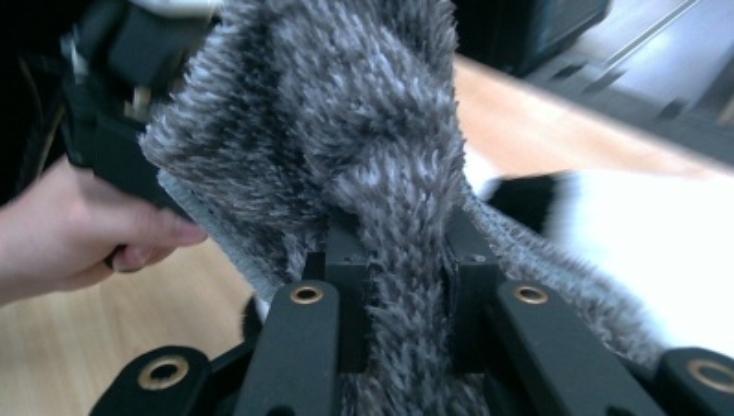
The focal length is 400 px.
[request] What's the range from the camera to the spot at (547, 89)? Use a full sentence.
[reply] Looking through the camera, the spot at (547, 89) is about 1529 mm away.
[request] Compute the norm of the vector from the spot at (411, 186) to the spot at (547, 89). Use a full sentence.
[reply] The 3D distance between the spot at (411, 186) and the spot at (547, 89) comes to 1663 mm.
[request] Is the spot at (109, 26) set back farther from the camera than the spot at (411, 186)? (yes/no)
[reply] yes
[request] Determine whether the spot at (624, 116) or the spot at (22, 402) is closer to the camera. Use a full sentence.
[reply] Of the spot at (624, 116) and the spot at (22, 402), the camera is closer to the spot at (22, 402).
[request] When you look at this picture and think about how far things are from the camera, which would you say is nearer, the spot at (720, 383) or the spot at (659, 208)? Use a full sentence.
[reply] Weighing the spot at (720, 383) against the spot at (659, 208) for camera distance, the nearer is the spot at (720, 383).
